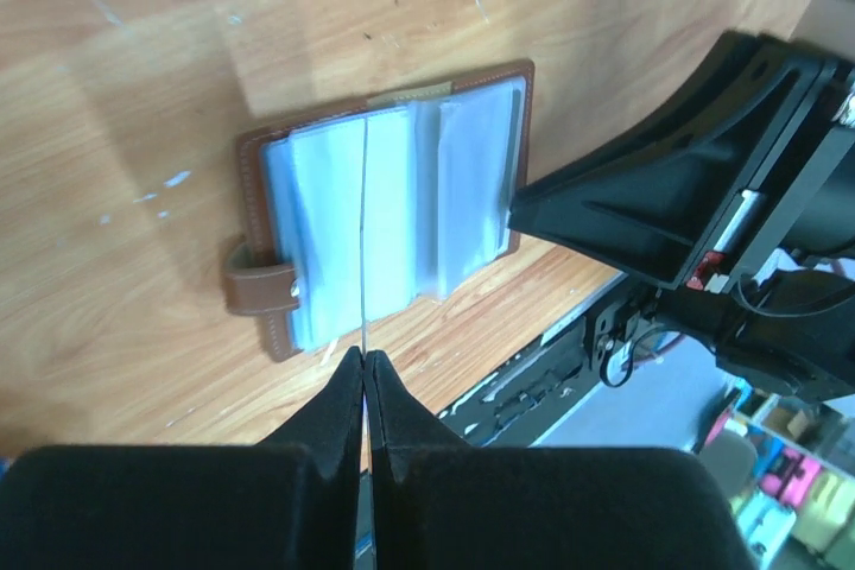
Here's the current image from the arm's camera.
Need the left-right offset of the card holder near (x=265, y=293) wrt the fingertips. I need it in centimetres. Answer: Left: 4.1 cm
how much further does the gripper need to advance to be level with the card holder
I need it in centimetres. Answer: 4.4 cm
